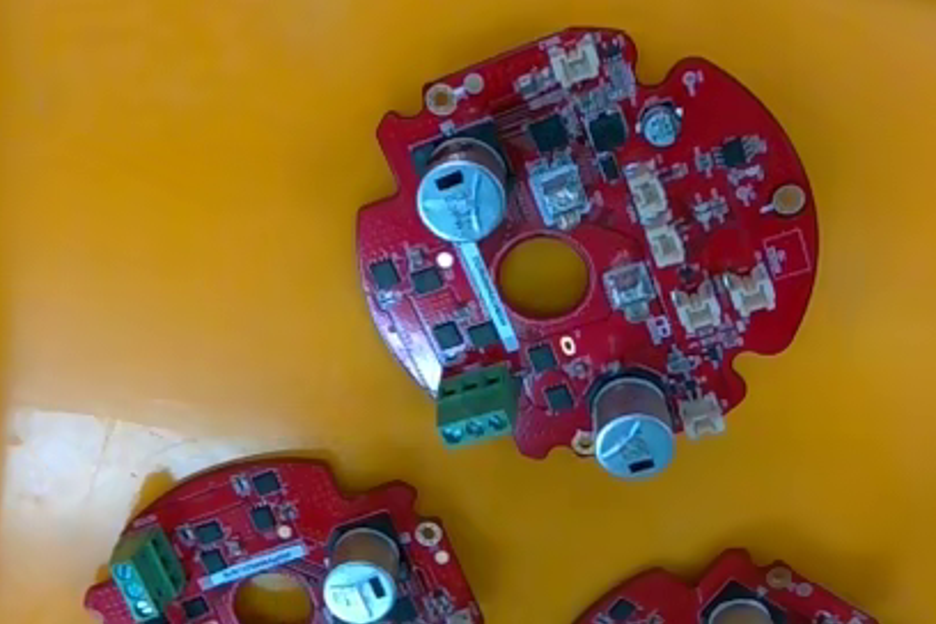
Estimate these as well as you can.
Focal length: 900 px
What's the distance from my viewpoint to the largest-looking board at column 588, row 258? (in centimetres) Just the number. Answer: 18.1
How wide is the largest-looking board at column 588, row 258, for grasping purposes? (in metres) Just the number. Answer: 0.091
